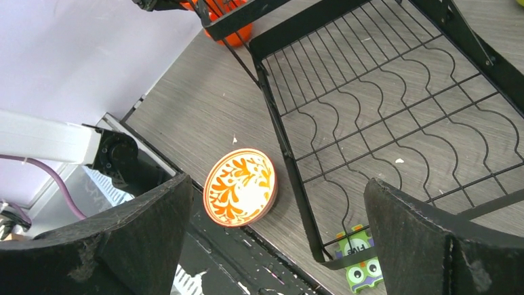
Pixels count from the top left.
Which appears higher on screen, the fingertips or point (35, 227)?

the fingertips

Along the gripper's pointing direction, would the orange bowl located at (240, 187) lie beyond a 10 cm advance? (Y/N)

Y

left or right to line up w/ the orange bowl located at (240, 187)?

left

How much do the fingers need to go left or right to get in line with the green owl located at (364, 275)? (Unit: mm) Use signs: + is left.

-95

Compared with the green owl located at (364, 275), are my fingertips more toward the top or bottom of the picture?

top

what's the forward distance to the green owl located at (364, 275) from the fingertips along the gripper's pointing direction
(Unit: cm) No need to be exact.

2

